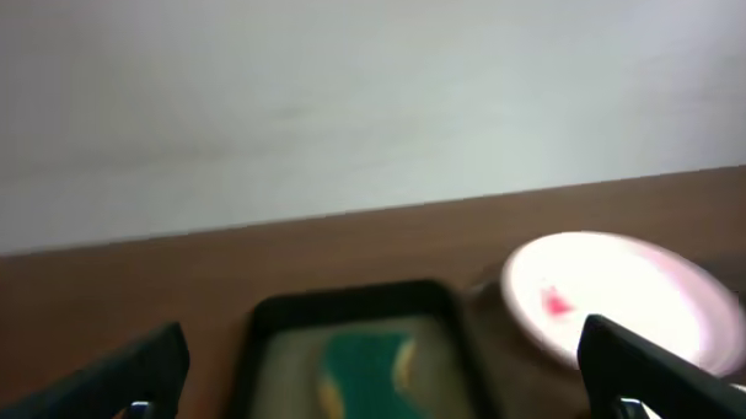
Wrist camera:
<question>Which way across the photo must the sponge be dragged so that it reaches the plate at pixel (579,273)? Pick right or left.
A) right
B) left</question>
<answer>A) right</answer>
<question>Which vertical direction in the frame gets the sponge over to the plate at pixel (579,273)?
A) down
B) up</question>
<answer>B) up</answer>
